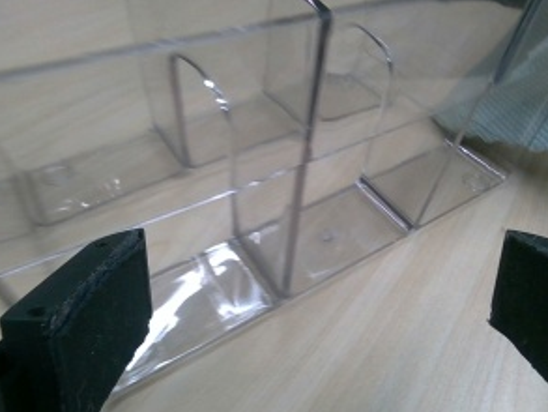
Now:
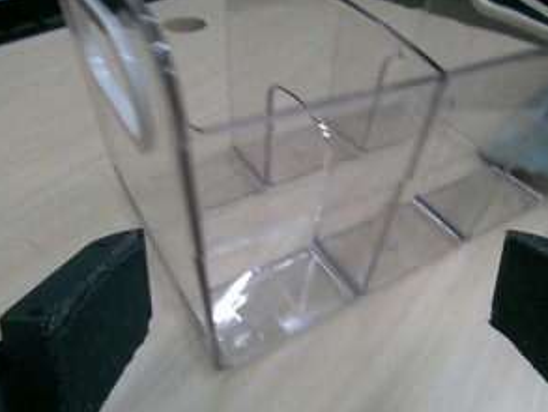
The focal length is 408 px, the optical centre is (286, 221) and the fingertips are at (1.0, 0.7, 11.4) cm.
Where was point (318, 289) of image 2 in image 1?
[234, 292]
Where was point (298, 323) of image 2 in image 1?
[206, 333]
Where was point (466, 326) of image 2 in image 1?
[406, 333]
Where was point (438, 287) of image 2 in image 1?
[379, 285]
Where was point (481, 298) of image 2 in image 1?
[427, 297]
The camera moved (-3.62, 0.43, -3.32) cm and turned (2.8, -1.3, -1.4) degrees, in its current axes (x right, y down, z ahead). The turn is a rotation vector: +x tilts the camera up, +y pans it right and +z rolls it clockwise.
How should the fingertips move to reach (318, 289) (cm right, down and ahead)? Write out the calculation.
Same point in image 1: (234, 292)
Lens distortion: small
Corrected for the turn = (234, 292) rotated by (-2.8, 1.3, 1.4) degrees = (241, 311)
Parallax in x = 241 - 318 = -77 px
Pixels from centre = 241 - 286 = -45 px
Depth = (focal length * move right - pixels from centre * move ahead) / parallax = (408 * (-3.62) - (-45) * (-3.32)) / (-77) = (-1476.96 - 149.4) / (-77) = -1626.36 / (-77) = 21.1 cm
Right of the camera = (x - centre x) * depth / focal length = (318 - 286) * 21.1 / 408 = 1.7 cm
Down from the camera = (y - centre y) * depth / focal length = (289 - 221) * 21.1 / 408 = 3.5 cm
From the fingertips = (right, down, depth) - fingertips = (1.7, 3.5, 21.1) - (1.0, 0.7, 11.4) = (0.7, 2.8, 9.7) cm
Between the fingers? no
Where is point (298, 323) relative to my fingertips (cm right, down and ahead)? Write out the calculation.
Same point in image 1: (206, 333)
Lens distortion: small
Corrected for the turn = (206, 333) rotated by (-2.8, 1.3, 1.4) degrees = (211, 352)
Parallax in x = 211 - 298 = -87 px
Pixels from centre = 211 - 286 = -75 px
Depth = (focal length * move right - pixels from centre * move ahead) / parallax = (408 * (-3.62) - (-75) * (-3.32)) / (-87) = (-1476.96 - 249) / (-87) = -1725.96 / (-87) = 19.8 cm
Right of the camera = (x - centre x) * depth / focal length = (298 - 286) * 19.8 / 408 = 0.6 cm
Down from the camera = (y - centre y) * depth / focal length = (323 - 221) * 19.8 / 408 = 5.0 cm
From the fingertips = (right, down, depth) - fingertips = (0.6, 5.0, 19.8) - (1.0, 0.7, 11.4) = (-0.4, 4.3, 8.4) cm
Between the fingers? no
